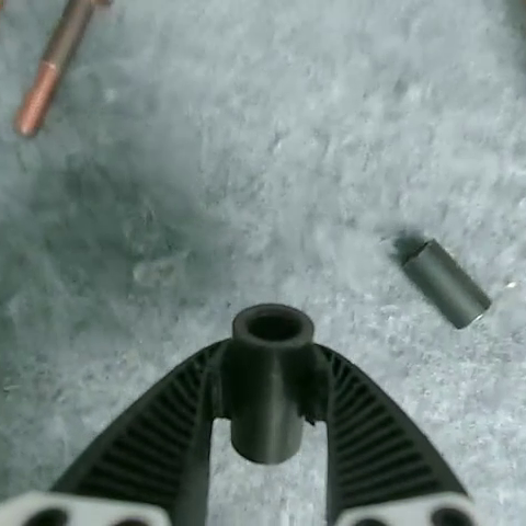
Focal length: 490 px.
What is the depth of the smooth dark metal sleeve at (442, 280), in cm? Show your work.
Physical size ~ 3.4 cm
Opposite edges: (415, 251), (477, 318)
Size in the image = sqrt((477 - 415)**2 + (318 - 251)**2) = 91 px
Depth = focal length * physical size / size in the image = 490 * 3.4 / 91 = 18.3 cm
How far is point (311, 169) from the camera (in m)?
0.208
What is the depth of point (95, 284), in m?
0.195
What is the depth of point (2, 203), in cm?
19.9
